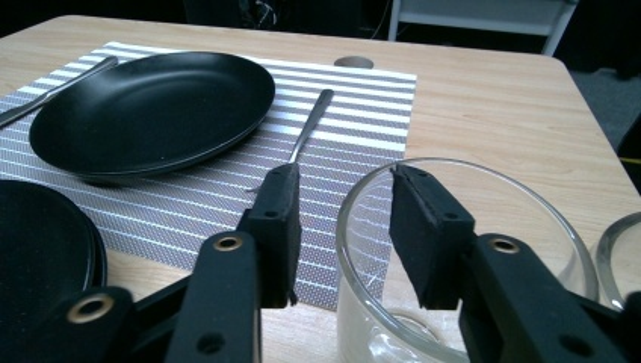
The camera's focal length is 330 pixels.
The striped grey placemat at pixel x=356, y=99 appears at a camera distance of 0.35 meters.
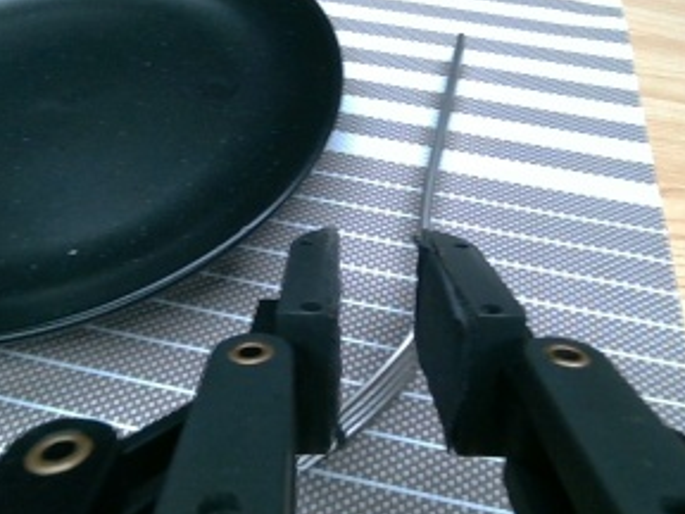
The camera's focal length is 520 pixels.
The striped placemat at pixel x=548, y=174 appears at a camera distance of 0.20 meters.
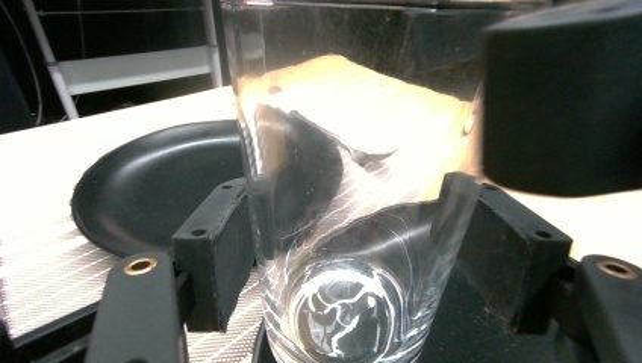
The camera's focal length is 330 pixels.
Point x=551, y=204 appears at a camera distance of 0.31 meters.
